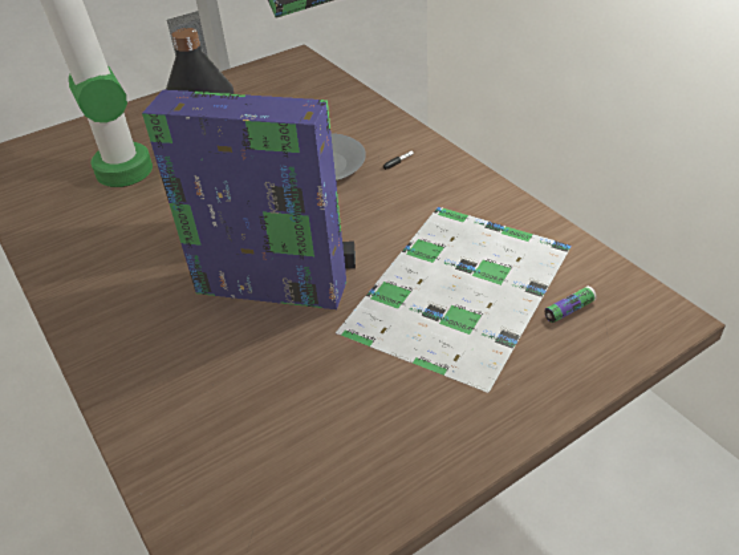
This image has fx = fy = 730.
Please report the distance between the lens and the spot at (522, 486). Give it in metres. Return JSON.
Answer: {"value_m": 1.44}
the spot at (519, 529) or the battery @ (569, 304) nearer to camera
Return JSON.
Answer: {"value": "battery @ (569, 304)"}
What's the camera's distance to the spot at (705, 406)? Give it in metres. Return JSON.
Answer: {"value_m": 1.47}
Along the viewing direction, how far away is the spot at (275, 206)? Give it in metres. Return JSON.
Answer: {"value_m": 0.86}
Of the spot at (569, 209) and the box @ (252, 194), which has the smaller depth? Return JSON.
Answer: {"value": "box @ (252, 194)"}
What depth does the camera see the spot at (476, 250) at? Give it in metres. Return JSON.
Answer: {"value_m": 1.03}
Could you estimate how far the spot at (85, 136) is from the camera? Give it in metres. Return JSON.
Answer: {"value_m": 1.32}
